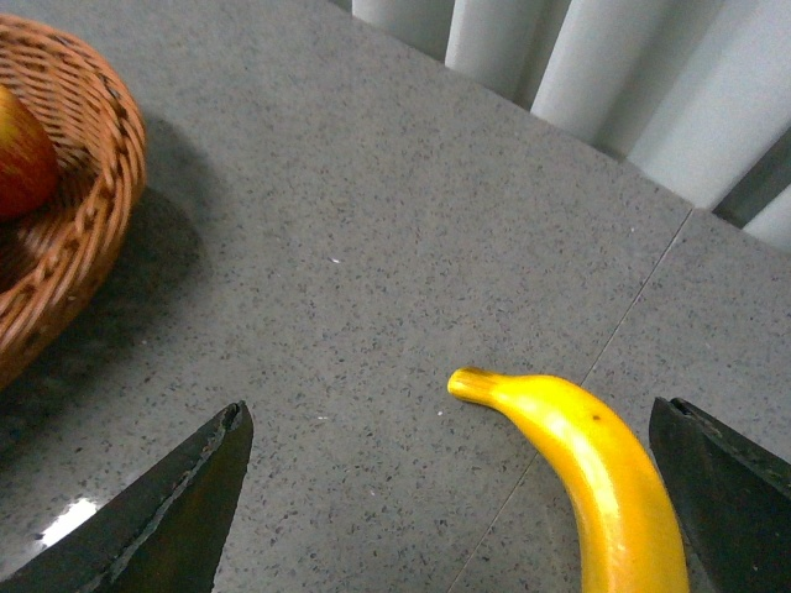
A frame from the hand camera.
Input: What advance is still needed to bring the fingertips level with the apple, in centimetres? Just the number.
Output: 17.6
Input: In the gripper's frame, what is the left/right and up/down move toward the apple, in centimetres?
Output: 19.7 to the left and 0.7 up
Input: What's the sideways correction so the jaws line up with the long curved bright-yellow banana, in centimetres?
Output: 8.5 to the right
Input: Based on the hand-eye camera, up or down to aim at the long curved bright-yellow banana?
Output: down
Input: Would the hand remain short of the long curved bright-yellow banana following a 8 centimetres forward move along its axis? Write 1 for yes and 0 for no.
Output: 0
